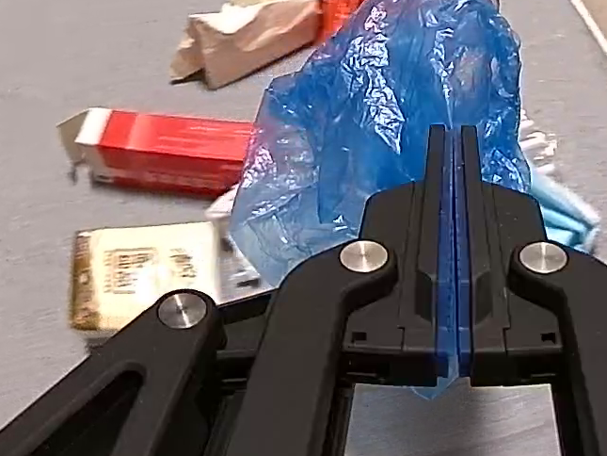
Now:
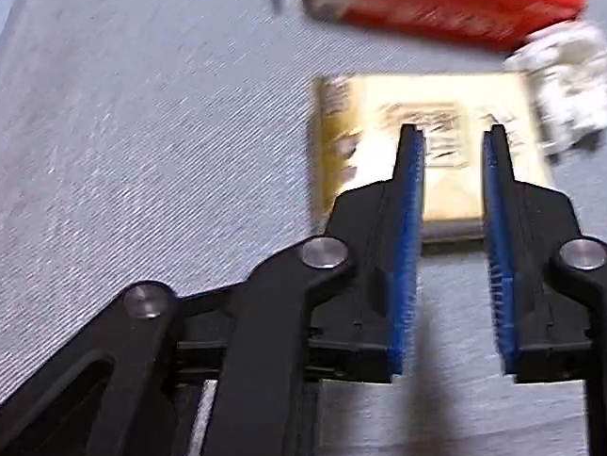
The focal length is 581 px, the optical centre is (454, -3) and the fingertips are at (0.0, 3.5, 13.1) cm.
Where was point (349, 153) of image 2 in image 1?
[85, 283]
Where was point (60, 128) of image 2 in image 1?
out of view
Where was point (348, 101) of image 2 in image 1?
[88, 248]
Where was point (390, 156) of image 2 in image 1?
[108, 283]
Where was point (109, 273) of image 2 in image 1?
out of view
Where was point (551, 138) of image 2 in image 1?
[241, 268]
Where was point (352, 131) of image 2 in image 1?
[87, 268]
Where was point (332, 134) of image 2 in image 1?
[78, 270]
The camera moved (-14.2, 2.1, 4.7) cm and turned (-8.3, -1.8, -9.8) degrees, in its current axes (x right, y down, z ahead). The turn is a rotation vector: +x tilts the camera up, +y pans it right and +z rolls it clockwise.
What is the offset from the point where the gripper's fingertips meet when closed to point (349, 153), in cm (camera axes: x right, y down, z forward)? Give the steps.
Match in image 1: (85, 283)
Lens distortion: too large to triangulate
Estimated depth ≈ 16.5 cm
Right of the camera ≈ -3.1 cm
Down from the camera ≈ 4.6 cm
From the fingertips = (right, down, depth) - fingertips = (-3.1, 4.6, 16.5) - (0.0, 3.5, 13.1) = (-3.1, 1.1, 3.4) cm
Would closing now pinch that exact spot? no
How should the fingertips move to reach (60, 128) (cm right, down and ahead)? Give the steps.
Match in image 1: out of view, so can't triangulate
Estimated depth ≈ 16.3 cm
Right of the camera ≈ -13.6 cm
Down from the camera ≈ 4.5 cm
From the fingertips = (right, down, depth) - fingertips = (-13.6, 4.5, 16.3) - (0.0, 3.5, 13.1) = (-13.6, 1.0, 3.2) cm
Would closing now pinch that exact spot? no
